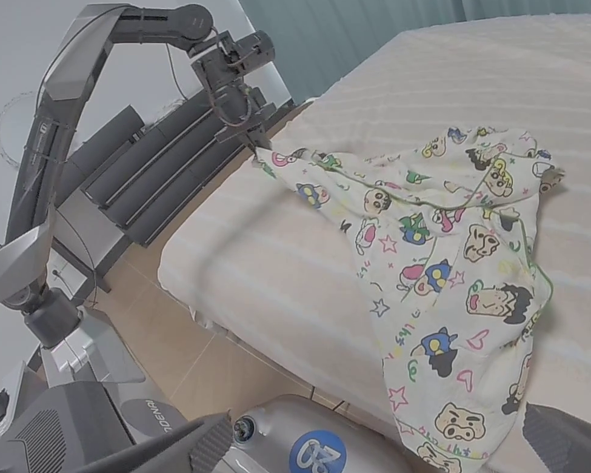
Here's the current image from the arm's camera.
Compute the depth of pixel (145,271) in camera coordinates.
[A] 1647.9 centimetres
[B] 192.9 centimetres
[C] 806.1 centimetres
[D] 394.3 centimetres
[B] 192.9 centimetres
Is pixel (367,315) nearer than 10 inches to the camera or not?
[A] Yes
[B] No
[B] No
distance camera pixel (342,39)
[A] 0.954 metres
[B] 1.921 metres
[B] 1.921 metres
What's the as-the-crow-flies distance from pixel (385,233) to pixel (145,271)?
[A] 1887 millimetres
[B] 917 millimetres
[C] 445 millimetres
[A] 1887 millimetres
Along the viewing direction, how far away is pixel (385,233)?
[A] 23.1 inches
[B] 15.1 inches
[B] 15.1 inches
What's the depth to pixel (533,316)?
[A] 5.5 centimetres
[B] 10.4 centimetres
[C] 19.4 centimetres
[C] 19.4 centimetres
